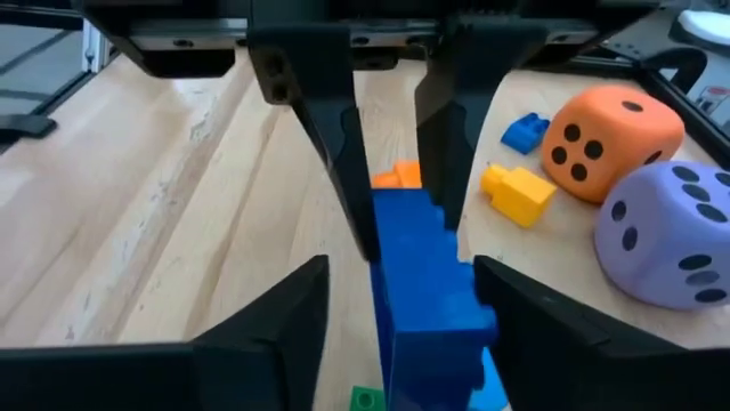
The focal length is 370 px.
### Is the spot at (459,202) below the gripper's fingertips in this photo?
No.

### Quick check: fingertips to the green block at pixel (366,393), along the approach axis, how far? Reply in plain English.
54 millimetres in the pointing direction.

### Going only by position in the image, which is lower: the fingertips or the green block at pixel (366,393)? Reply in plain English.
In the image, the green block at pixel (366,393) appears lower than the fingertips.

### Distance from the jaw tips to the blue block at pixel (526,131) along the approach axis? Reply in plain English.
Looks like 290 millimetres.

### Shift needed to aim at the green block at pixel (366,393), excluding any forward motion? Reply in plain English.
Translate 11 millimetres left and 107 millimetres down.

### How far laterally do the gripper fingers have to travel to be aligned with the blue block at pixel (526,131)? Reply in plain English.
Roughly 155 millimetres right for the blue block at pixel (526,131).

